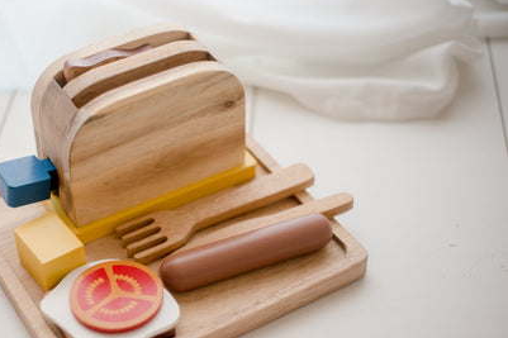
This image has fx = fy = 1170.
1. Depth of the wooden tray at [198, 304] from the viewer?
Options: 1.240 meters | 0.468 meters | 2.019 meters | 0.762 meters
0.762 meters
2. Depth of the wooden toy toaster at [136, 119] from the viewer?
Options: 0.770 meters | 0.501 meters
0.770 meters
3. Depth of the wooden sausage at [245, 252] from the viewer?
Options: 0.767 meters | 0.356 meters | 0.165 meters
0.767 meters
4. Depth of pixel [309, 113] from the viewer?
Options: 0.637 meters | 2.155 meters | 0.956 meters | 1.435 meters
0.956 meters
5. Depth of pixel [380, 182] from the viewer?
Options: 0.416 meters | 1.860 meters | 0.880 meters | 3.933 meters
0.880 meters
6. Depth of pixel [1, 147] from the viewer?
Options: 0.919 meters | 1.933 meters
0.919 meters
